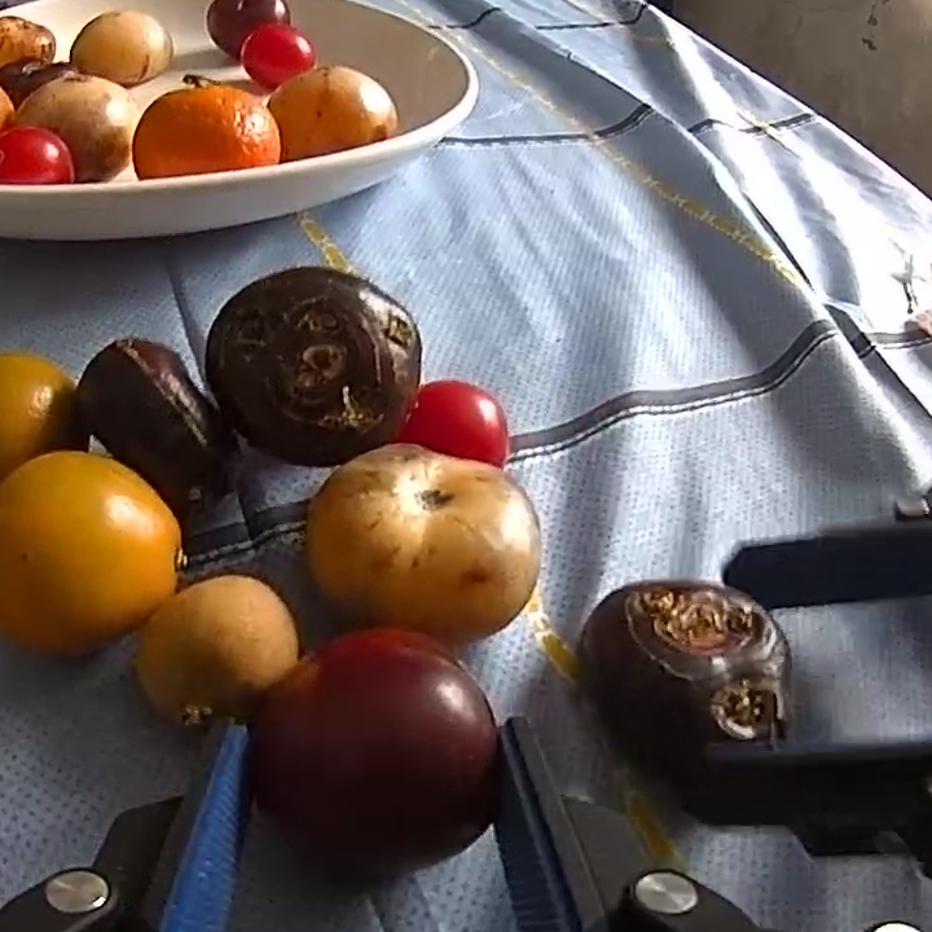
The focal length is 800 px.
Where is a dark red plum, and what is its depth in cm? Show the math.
Position in the image: (374, 733)
Endpoints: (251, 754), (497, 749)
Size in pixels = √((497 - 251)² + (754 - 749)²) = 246 px
Real size ≈ 3.6 cm
Distance = focal length × real size / size in pixels = 800 × 3.6 / 246 = 11.7 cm
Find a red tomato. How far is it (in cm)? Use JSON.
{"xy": [458, 422], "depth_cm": 16.9}
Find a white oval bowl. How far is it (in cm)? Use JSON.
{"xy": [381, 150], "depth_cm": 21.3}
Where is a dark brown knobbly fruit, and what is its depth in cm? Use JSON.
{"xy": [685, 668], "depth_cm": 13.5}
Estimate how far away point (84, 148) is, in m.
0.21
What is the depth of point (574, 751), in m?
0.14
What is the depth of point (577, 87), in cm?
34.8
